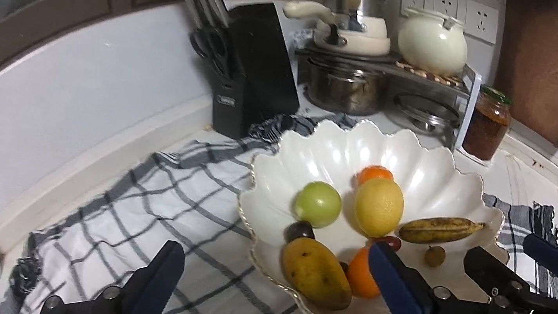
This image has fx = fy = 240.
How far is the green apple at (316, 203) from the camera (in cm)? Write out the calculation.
Physical size ≈ 5.0 cm
Opposite edges: (296, 194), (339, 214)
Size in pixels = sqrt((339 - 296)^2 + (214 - 194)^2) = 47 px
Depth = focal length * physical size / size in pixels = 240 * 5.0 / 47 = 25.5 cm
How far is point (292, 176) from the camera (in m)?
0.29
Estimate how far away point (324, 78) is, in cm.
47.4
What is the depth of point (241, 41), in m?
0.31
